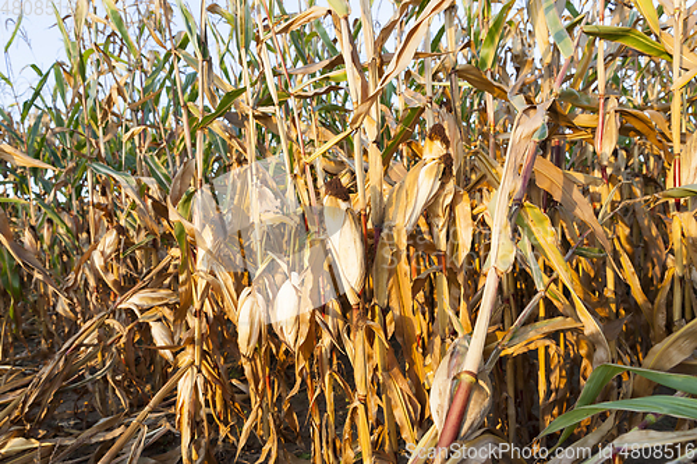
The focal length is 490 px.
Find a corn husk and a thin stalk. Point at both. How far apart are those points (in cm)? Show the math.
Corn husk: at (346, 244), depth ≈ 97.7 cm
Thin stalk: at (354, 103), depth ≈ 97.4 cm
Offset across the image ≈ 28.0 cm
Depth offset = 97.7 − 97.4 = 0.3 cm
Distance = √(offset across the image² + depth offset²) = √(28.0² + 0.3²) = 28.0 cm
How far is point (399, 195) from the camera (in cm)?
102.5
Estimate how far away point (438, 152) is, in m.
0.991
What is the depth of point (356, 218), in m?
0.991
